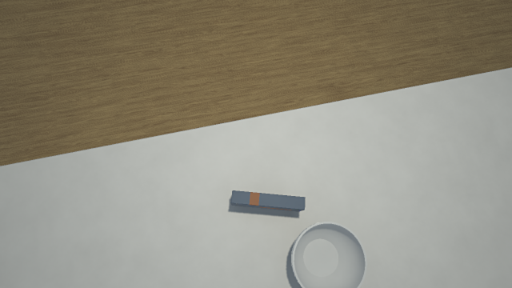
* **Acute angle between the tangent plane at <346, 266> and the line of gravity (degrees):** 42
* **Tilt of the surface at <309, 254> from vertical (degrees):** 90
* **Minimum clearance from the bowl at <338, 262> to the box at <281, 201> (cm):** 2.9
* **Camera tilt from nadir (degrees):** 16
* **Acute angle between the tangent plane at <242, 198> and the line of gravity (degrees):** 90
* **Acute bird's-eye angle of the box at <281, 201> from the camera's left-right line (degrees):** 5
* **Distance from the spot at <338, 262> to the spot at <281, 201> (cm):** 16.7
